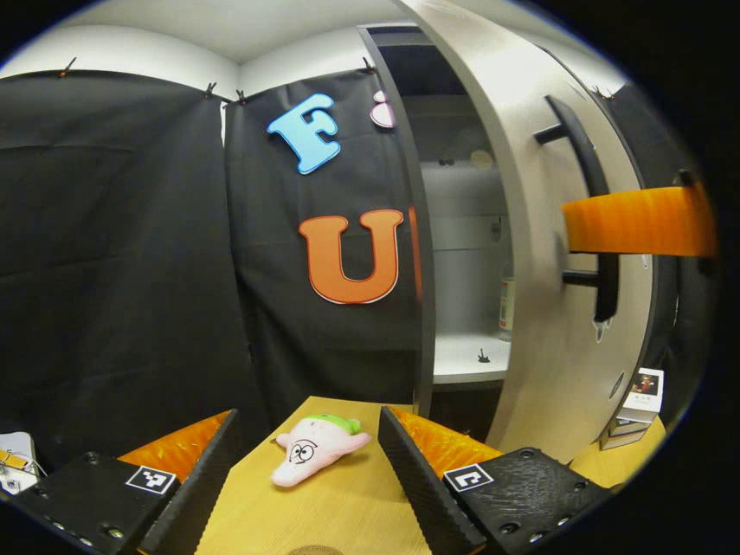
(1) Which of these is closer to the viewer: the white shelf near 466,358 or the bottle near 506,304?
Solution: white shelf
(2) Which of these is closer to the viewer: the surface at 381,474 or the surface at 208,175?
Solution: surface at 381,474
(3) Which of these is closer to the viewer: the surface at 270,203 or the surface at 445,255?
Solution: surface at 445,255
